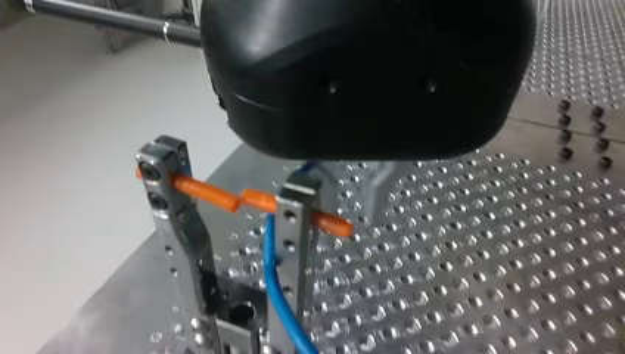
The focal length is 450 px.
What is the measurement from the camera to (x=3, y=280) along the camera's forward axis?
1083 mm

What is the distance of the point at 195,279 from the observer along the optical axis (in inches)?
3.72

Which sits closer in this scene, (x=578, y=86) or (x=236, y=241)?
(x=236, y=241)

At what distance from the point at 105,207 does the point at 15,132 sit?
58.6 cm

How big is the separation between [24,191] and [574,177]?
145.3 cm

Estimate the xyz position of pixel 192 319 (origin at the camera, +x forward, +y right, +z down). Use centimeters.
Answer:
(10.6, -3.0, 3.0)

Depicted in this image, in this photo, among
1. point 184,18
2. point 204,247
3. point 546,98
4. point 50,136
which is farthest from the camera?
point 184,18

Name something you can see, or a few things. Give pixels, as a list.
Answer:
- blue cable (276, 294)

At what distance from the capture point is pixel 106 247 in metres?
1.18

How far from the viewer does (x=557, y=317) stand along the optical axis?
0.812 feet

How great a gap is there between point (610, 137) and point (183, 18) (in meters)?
2.14

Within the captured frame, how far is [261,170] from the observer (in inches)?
13.66

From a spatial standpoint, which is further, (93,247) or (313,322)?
(93,247)

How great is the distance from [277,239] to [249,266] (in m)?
0.20

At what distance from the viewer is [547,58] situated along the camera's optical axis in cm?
53.2

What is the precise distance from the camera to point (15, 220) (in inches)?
48.77

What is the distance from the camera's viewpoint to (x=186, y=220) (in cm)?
8.7

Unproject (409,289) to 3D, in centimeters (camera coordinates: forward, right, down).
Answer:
(26.3, 5.4, 5.8)
